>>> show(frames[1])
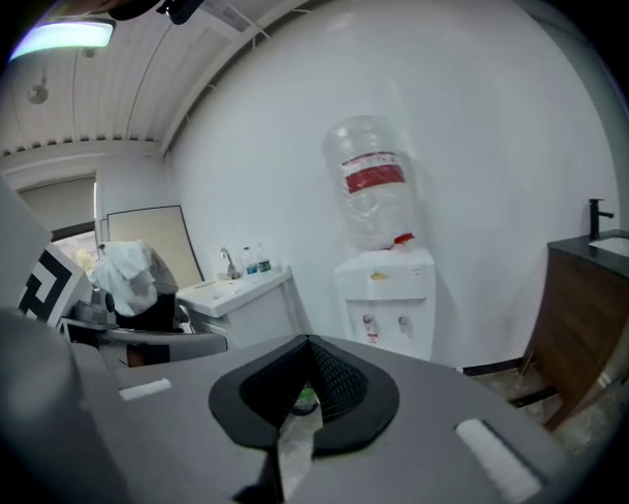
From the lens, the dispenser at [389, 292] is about 16 inches away.
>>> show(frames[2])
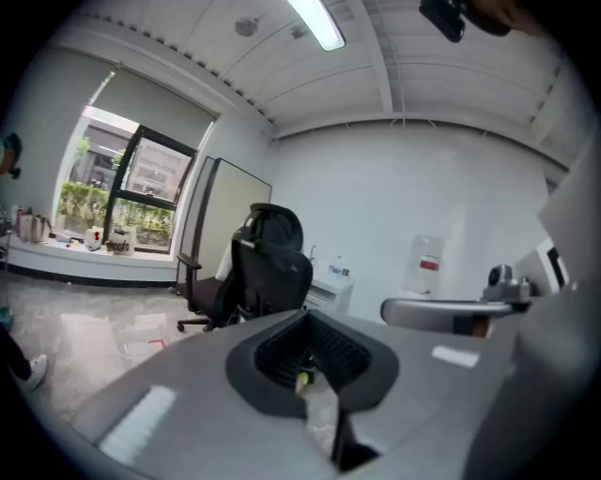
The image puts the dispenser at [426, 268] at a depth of 38 inches.
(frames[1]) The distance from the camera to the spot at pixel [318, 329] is 36 inches.
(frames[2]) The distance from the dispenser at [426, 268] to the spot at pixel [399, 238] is 14 inches.
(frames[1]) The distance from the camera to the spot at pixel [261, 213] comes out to 36 inches.
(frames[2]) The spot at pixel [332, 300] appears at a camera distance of 37 inches.
